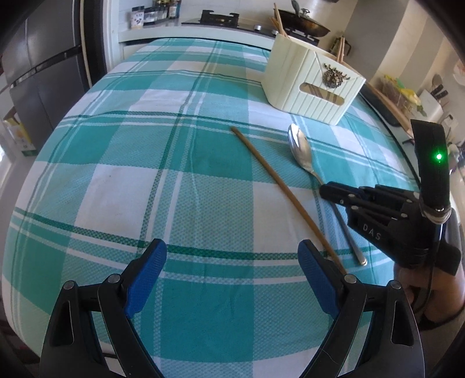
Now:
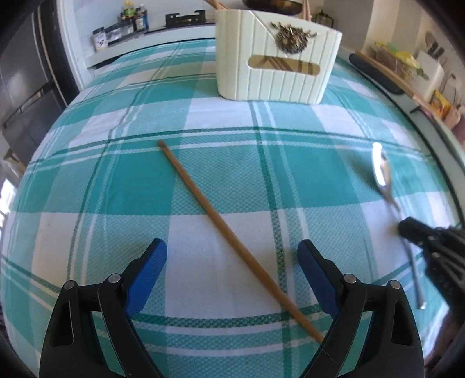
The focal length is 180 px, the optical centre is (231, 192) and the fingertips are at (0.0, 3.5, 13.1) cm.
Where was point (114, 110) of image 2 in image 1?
[174, 90]
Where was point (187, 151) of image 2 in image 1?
[255, 140]
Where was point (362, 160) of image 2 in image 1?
[363, 171]
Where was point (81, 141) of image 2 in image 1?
[145, 107]
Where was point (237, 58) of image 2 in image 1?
[293, 82]
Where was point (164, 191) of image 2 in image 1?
[244, 164]
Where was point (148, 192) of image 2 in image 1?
[232, 162]
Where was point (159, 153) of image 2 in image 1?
[234, 136]
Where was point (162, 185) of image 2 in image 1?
[242, 159]
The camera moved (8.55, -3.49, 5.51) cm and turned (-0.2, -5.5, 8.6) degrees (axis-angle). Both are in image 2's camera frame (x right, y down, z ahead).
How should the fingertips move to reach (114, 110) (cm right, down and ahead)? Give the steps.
Match in image 1: (174, 90)
Lens distortion: too large to triangulate
Depth by eye ≈ 21.3 cm
Right of the camera ≈ -18.0 cm
Down from the camera ≈ -12.6 cm
Offset = (right, down, depth) − fingertips = (-18.0, -12.6, 21.3) − (0.0, 3.5, 13.1) = (-18.0, -16.1, 8.2) cm
Would the fingertips close on that exact spot? no
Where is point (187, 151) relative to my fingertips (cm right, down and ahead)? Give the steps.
Match in image 1: (255, 140)
Lens distortion: small
Without the rotation = (255, 140) rotated by (0.2, 5.5, -8.6) degrees = (265, 134)
Disparity in x = 265 − 187 = 78 px
Pixels from centre = 265 − 231 = 34 px
Depth = (focal length × move right − pixels from centre × move ahead) ÷ disparity = (180 × 8.55 − 34 × 5.51) ÷ 78 = (1539 − 187.34) ÷ 78 = 1351.66 ÷ 78 = 17.3 cm
Right of the camera ≈ -4.4 cm
Down from the camera ≈ -4.1 cm
Offset = (right, down, depth) − fingertips = (-4.4, -4.1, 17.3) − (0.0, 3.5, 13.1) = (-4.4, -7.6, 4.2) cm
Would the fingertips close on that exact spot? no
